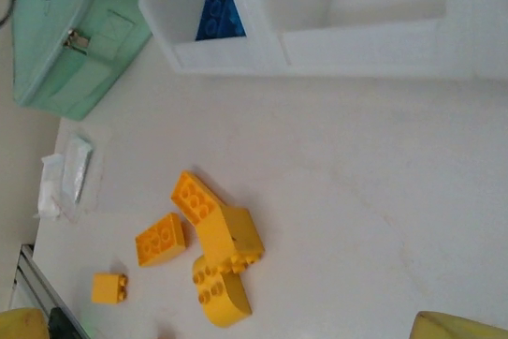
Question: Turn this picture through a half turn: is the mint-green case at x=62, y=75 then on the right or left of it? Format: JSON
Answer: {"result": "right"}

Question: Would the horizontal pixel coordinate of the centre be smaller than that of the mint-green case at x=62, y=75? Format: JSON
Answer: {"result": "no"}

